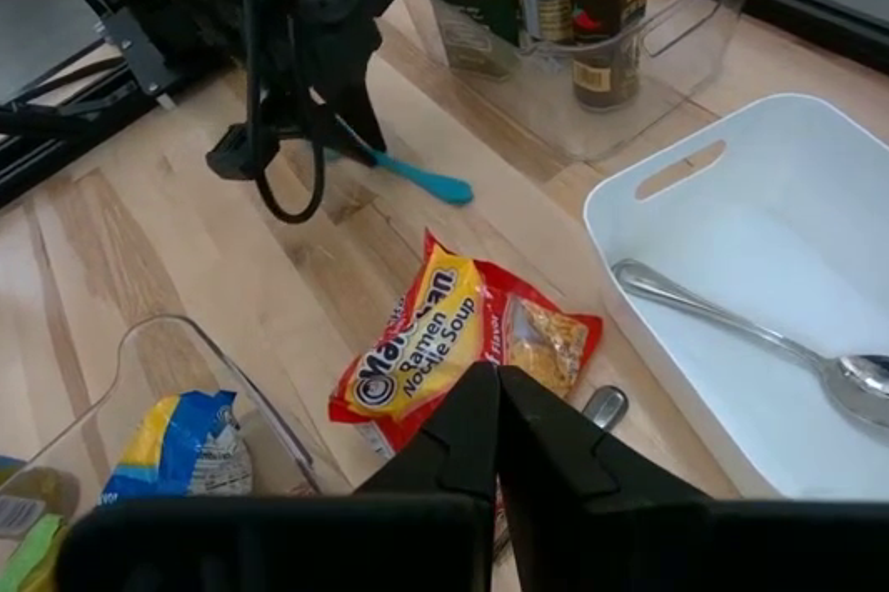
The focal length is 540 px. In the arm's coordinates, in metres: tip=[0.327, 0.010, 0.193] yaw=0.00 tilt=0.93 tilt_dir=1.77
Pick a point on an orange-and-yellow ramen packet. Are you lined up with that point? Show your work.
Orange-and-yellow ramen packet: pixel (456, 332)
Going straight down, the gripper lands at: (570, 531)
Error right in the picture ≈ -0.044 m
Error up in the picture ≈ 0.088 m
Picture right, in the arm's axes = (cos(yaw), sin(yaw)) = (cos(0.00), sin(0.00)) = (1.000, 0.000)
Picture up, in the arm's axes = (-sin(yaw), cos(yaw)) = (0.000, 1.000)
Move = error right · picture right + error up · picture up = -0.044 · (1.000, 0.000) + 0.088 · (0.000, 1.000) = (-0.044, 0.088) m
New position = tip + move = (0.327, 0.010) + (-0.044, 0.088) = (0.283, 0.098) m
Distance to move = √((-0.044)² + 0.088²) = 0.098 m
Lined up (within 0.02 m)? 0.098 ≥ 0.02, so no
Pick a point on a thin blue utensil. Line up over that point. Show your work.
Thin blue utensil: pixel (422, 172)
Going straight down, the gripper lands at: (570, 531)
Error right in the picture ≈ -0.084 m
Error up in the picture ≈ 0.261 m
Picture right, in the arm's axes = (cos(yaw), sin(yaw)) = (cos(0.00), sin(0.00)) = (1.000, 0.000)
Picture up, in the arm's axes = (-sin(yaw), cos(yaw)) = (0.000, 1.000)
Move = error right · picture right + error up · picture up = -0.084 · (1.000, 0.000) + 0.261 · (0.000, 1.000) = (-0.084, 0.261) m
New position = tip + move = (0.327, 0.010) + (-0.084, 0.261) = (0.243, 0.271) m
Distance to move = √((-0.084)² + 0.261²) = 0.274 m
Lined up before moving (within 0.02 m)? 0.274 ≥ 0.02, so no
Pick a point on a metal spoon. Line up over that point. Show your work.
Metal spoon: pixel (781, 332)
Going straight down, the gripper lands at: (570, 531)
Error right in the picture ≈ 0.127 m
Error up in the picture ≈ 0.098 m
Picture right, in the arm's axes = (cos(yaw), sin(yaw)) = (cos(0.00), sin(0.00)) = (1.000, 0.000)
Picture up, in the arm's axes = (-sin(yaw), cos(yaw)) = (0.000, 1.000)
Move = error right · picture right + error up · picture up = 0.127 · (1.000, 0.000) + 0.098 · (0.000, 1.000) = (0.127, 0.098) m
New position = tip + move = (0.327, 0.010) + (0.127, 0.098) = (0.454, 0.108) m
Distance to move = √(0.127² + 0.098²) = 0.160 m
Lined up before moving (within 0.02 m)? 0.160 ≥ 0.02, so no
